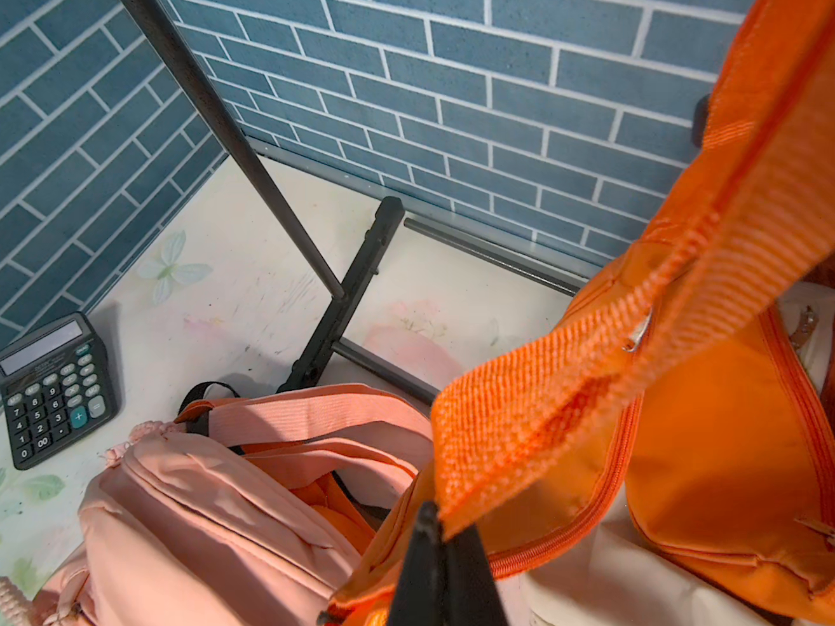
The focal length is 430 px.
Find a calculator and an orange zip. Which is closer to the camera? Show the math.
Calculator: pixel (53, 374), depth ≈ 52.8 cm
Orange zip: pixel (820, 440), depth ≈ 29.9 cm
Compare the depths: 29.9 < 52.8
Answer: orange zip
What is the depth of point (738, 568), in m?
0.254
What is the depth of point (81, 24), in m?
0.531
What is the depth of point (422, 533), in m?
0.081
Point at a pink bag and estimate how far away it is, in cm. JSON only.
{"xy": [210, 554], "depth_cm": 31.7}
